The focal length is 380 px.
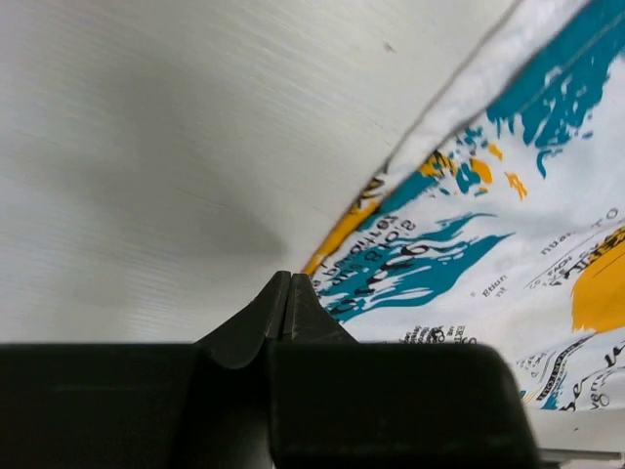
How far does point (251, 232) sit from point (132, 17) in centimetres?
8.3

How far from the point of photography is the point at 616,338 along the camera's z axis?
0.290 metres

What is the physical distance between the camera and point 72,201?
0.431ft

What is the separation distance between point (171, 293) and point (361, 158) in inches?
4.15

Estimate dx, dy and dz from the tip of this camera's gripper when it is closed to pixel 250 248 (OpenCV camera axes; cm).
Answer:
(-1.8, -1.2, 1.2)

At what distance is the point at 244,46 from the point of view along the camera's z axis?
10.4cm

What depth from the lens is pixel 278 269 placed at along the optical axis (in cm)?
17.3

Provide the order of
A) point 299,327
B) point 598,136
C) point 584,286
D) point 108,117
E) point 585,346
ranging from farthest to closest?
point 585,346 → point 584,286 → point 598,136 → point 108,117 → point 299,327

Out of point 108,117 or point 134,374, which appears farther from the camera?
point 108,117

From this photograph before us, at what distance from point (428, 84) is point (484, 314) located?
0.163 meters

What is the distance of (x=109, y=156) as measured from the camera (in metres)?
0.121

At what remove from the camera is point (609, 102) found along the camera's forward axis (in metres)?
0.133

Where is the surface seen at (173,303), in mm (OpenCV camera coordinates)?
(-62, 32, 180)

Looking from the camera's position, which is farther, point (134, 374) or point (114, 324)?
point (114, 324)

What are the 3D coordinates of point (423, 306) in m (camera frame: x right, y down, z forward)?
(0.066, 0.039, 0.213)

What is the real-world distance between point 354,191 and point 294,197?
0.023 m

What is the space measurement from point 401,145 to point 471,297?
12.0 centimetres

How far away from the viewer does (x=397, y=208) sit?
155mm

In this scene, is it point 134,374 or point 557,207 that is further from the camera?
point 557,207

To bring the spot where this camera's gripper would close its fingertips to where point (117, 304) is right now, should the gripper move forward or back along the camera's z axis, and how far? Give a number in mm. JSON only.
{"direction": "forward", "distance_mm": 25}

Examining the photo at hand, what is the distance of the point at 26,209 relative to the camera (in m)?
0.131

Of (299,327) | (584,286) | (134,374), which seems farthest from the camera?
(584,286)

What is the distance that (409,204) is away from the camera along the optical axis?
0.155 meters

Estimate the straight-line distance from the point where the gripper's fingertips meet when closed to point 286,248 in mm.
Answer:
19

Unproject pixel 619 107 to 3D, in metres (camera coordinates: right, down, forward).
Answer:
(0.112, -0.046, 0.135)

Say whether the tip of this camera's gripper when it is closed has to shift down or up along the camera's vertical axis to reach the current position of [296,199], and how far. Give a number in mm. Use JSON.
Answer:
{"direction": "up", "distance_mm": 31}

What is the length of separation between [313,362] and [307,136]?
4.09 inches
